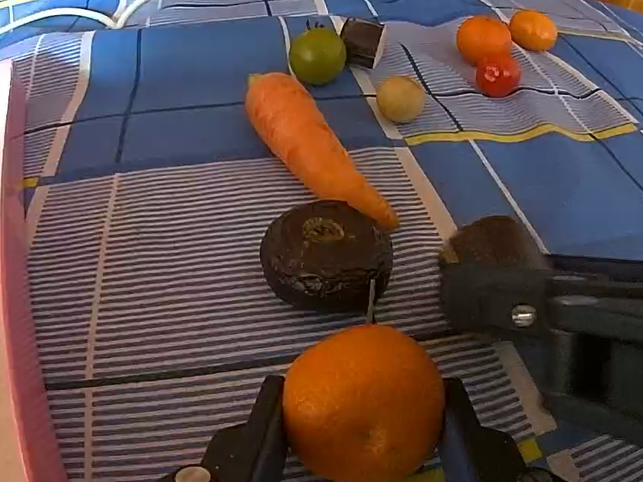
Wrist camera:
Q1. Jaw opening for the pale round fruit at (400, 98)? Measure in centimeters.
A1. 2.6 cm

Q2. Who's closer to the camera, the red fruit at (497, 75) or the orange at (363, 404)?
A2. the orange

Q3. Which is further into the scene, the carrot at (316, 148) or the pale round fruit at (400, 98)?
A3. the pale round fruit

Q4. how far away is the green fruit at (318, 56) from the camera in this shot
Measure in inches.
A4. 9.4 in

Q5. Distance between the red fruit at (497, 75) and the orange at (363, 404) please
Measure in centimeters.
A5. 22.9 cm

